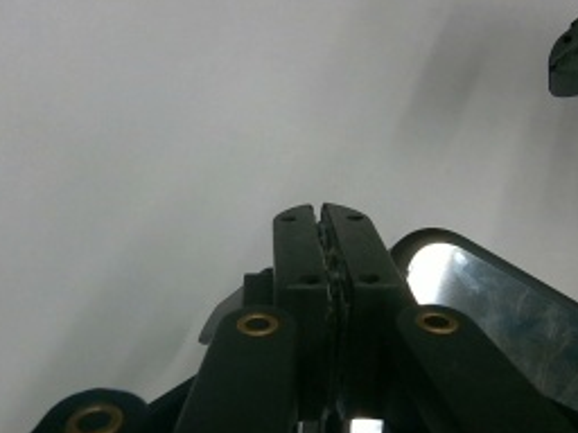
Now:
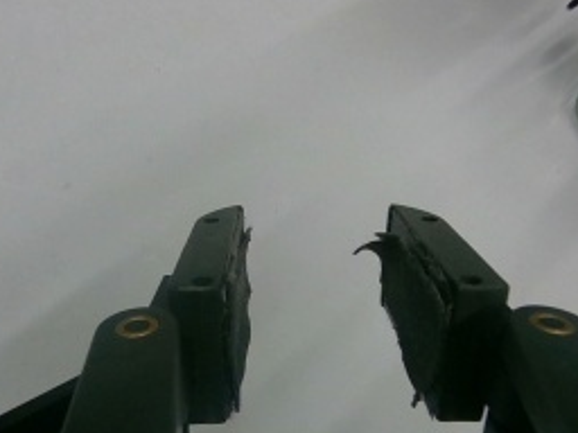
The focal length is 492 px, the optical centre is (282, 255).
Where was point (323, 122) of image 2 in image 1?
out of view
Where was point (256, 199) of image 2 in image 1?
out of view
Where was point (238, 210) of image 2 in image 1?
moved
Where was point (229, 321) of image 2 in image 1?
on the gripper
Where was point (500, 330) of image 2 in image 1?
on the gripper
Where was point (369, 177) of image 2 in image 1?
out of view
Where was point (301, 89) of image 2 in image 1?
out of view
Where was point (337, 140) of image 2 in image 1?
out of view
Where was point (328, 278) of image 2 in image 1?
out of view
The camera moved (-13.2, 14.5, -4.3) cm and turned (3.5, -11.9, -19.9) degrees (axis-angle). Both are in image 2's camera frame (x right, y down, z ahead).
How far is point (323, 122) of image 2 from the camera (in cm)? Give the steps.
Match in image 1: out of view, so can't triangulate
Depth by eye ≈ 19.6 cm
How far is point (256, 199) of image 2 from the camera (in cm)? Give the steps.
Match in image 1: out of view, so can't triangulate
Depth by eye ≈ 17.9 cm
